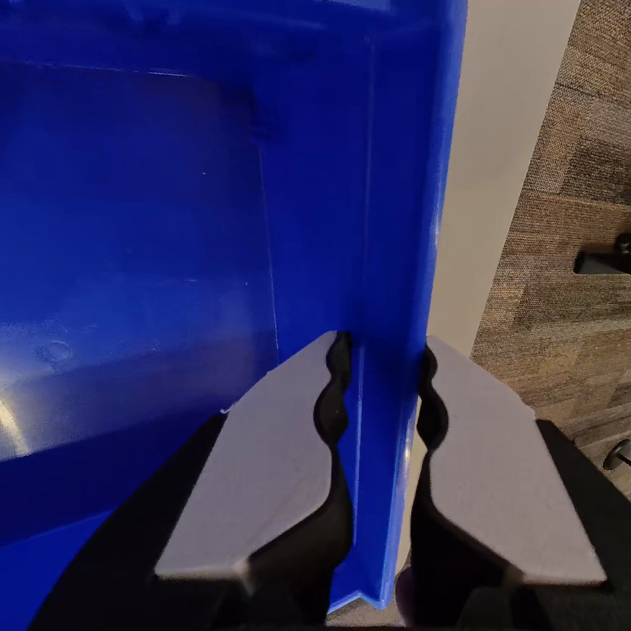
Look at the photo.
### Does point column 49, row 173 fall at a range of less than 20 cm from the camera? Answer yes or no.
Yes.

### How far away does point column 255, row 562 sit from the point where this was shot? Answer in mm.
60 mm.

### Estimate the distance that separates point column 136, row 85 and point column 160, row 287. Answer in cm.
6.8 cm.

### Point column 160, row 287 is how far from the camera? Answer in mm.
182 mm.

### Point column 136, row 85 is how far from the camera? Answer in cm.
15.7 cm.

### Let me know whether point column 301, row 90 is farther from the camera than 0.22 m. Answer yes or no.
No.

